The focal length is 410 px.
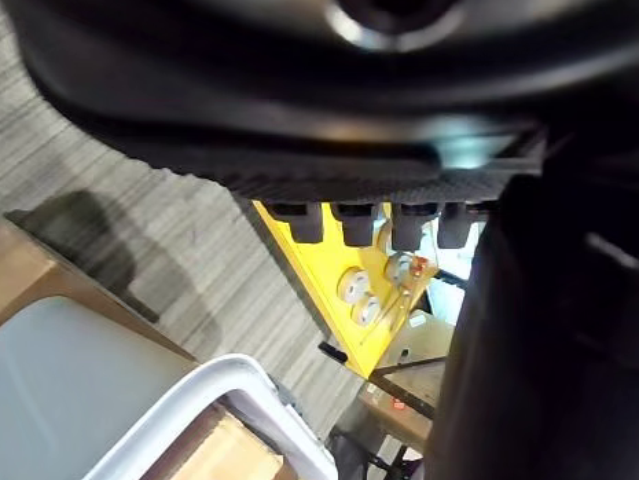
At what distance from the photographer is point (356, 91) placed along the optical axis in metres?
0.049

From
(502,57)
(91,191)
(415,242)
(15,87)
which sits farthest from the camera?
(91,191)

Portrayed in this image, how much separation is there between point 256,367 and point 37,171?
0.533 metres

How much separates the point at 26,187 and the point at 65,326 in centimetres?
32.2

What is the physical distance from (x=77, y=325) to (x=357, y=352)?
865 millimetres

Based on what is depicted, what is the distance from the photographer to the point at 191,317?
104.2 cm

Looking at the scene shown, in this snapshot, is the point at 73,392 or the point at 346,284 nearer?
the point at 73,392

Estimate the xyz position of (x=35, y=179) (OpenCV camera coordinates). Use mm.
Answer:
(-438, -88, 732)

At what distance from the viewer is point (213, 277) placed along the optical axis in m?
1.055

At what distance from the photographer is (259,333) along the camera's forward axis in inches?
48.89

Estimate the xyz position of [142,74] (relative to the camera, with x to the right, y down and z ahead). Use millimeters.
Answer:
(-19, -17, 50)

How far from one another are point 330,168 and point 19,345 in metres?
0.570

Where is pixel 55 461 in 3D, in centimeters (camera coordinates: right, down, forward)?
(-21.3, 18.2, 35.6)

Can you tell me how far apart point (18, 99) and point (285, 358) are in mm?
973

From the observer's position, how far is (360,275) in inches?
41.91

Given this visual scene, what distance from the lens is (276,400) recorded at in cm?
45.3

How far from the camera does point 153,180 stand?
87.3cm

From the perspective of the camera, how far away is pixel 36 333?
51.6 centimetres

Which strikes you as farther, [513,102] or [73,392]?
[73,392]

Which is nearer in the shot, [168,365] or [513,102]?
[513,102]

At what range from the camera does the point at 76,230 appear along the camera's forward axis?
2.623 ft

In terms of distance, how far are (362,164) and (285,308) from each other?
49.97 inches

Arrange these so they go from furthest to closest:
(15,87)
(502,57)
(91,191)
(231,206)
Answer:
(231,206)
(91,191)
(15,87)
(502,57)
